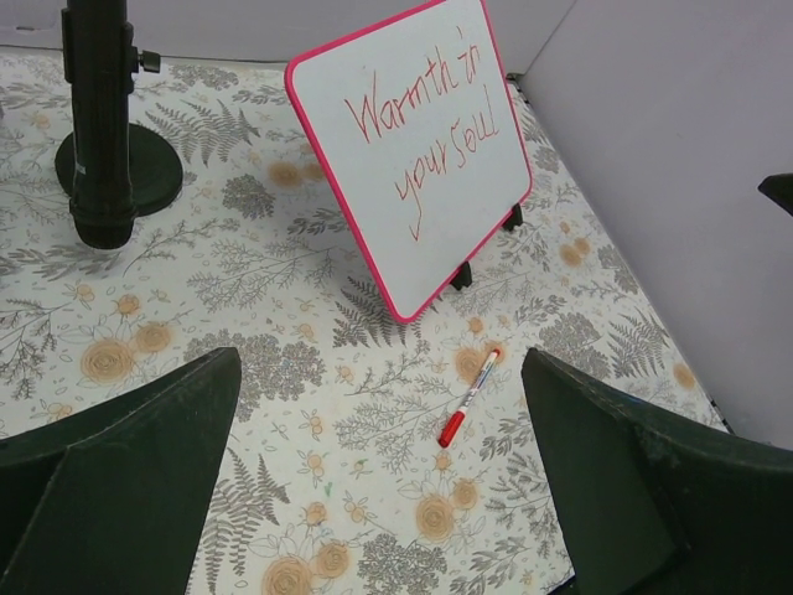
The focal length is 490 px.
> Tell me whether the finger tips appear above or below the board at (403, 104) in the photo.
The finger tips appear below the board at (403, 104) in the photo.
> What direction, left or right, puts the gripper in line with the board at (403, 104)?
I'm going with right.
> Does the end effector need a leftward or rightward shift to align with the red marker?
Confirmed: right.
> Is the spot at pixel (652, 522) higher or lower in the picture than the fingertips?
In the picture, the spot at pixel (652, 522) appears lower than the fingertips.
